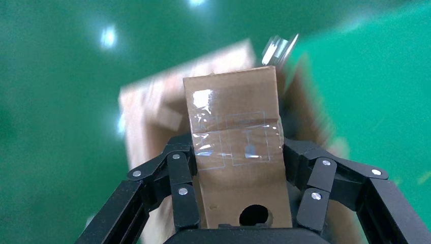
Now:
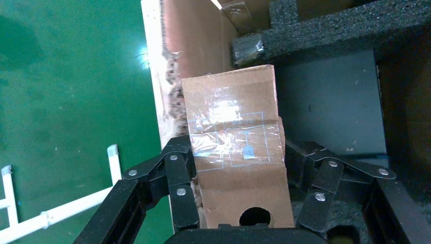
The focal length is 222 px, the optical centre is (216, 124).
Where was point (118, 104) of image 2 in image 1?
[97, 190]
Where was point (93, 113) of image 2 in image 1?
[77, 198]
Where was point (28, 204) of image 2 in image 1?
out of view
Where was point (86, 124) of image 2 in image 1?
[70, 208]
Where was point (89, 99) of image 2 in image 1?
[73, 188]
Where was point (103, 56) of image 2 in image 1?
[86, 154]
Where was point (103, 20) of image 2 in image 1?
[86, 129]
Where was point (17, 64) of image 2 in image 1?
[12, 164]
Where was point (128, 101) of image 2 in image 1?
[105, 187]
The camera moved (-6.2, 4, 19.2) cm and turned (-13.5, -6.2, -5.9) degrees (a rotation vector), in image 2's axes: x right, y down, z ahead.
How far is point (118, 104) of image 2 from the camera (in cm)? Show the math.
In image 1: (97, 190)
Lens distortion: small
Without the rotation = (97, 190) rotated by (13.5, 6.2, 5.9) degrees = (127, 124)
Parallax in y = 124 − 104 = 20 px
Pixels from centre = 124 − 124 = 0 px
Depth = (focal length × move down − pixels from centre × move ahead) / parallax = (222 × 4 − 0 × 19.2) / 20 = (888 − 0) / 20 = 888 / 20 = 44.4 cm
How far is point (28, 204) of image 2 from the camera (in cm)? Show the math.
In image 1: out of view, so can't triangulate
Depth ≈ 52.8 cm
